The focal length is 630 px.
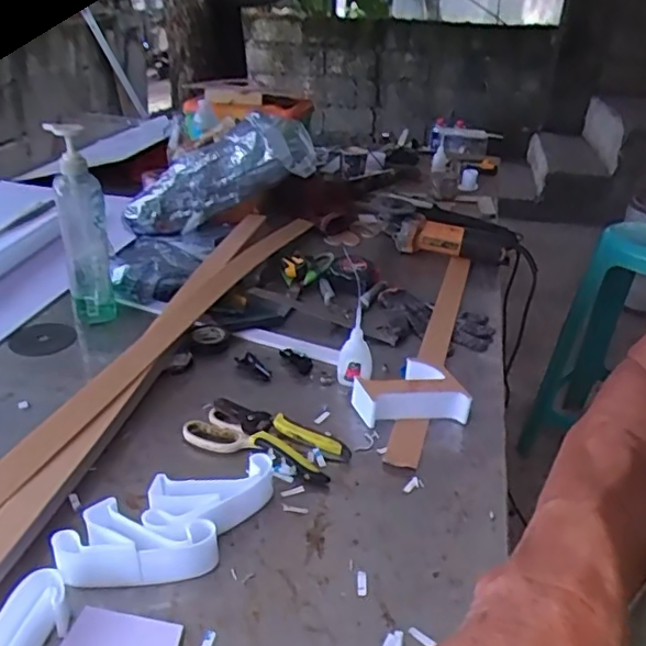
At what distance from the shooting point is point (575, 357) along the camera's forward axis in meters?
1.913

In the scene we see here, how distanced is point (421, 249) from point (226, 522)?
0.805 metres

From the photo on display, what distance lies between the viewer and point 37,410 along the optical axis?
2.537 ft

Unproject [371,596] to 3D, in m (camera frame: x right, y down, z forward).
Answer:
(0.043, 0.242, 0.557)

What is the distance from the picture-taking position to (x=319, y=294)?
107.5 cm

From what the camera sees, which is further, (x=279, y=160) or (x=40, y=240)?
(x=279, y=160)

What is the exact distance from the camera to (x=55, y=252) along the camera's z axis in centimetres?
106.1

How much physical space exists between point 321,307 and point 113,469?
18.08 inches

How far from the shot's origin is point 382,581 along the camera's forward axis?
571 mm

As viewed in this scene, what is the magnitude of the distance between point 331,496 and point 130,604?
0.219 meters

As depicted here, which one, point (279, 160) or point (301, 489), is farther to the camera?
point (279, 160)

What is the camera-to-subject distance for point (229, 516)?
0.598m

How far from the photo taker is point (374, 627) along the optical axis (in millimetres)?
528

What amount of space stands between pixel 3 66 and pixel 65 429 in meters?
2.075

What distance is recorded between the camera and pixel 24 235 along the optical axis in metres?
1.052

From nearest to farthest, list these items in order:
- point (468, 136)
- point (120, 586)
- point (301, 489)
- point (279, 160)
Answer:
point (120, 586)
point (301, 489)
point (279, 160)
point (468, 136)

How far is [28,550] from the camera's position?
57.3 cm

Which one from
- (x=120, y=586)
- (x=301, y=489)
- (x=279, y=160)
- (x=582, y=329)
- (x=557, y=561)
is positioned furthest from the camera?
(x=582, y=329)

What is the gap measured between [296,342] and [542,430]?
50.21 inches

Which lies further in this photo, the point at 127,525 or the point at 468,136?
the point at 468,136

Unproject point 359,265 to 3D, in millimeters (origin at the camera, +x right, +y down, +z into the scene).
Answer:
(65, -101, 1105)

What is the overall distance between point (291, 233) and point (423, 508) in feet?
2.394

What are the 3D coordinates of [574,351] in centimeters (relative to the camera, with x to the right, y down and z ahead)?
(75.4, 8.4, 188.9)
